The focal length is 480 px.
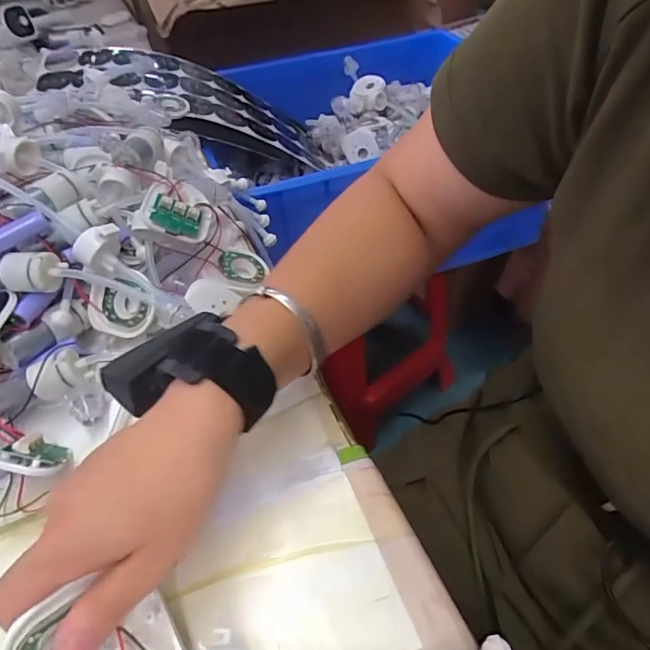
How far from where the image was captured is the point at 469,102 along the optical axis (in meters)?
0.247

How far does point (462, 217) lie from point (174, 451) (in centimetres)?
20.1

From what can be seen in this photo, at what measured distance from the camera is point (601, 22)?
0.181 metres

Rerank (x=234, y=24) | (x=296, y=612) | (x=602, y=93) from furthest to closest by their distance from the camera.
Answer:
(x=234, y=24)
(x=296, y=612)
(x=602, y=93)

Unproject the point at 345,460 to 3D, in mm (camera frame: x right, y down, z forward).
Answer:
(13, 83, 293)

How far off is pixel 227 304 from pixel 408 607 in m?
0.226

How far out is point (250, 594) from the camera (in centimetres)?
24.4

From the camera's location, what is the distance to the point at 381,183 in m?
0.302

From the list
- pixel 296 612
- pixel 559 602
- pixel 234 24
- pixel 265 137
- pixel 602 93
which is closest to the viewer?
pixel 602 93

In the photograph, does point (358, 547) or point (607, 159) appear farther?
point (358, 547)

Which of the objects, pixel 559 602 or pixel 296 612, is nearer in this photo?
pixel 296 612

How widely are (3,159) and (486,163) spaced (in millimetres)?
343

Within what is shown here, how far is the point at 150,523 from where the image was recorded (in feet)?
0.648

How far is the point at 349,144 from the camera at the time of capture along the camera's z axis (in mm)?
703

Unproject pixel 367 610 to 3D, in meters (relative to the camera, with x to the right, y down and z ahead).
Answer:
(0.021, 0.140, 0.235)

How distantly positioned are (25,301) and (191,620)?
230 millimetres

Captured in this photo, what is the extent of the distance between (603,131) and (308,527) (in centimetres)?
23.7

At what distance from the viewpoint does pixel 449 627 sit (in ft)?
0.756

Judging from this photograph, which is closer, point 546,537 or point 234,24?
point 546,537

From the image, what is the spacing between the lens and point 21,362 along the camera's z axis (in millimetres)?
324

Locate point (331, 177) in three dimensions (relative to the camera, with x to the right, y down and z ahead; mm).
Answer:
(8, -181, 590)

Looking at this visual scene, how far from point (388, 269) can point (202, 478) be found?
0.155m

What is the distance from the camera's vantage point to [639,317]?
0.200m
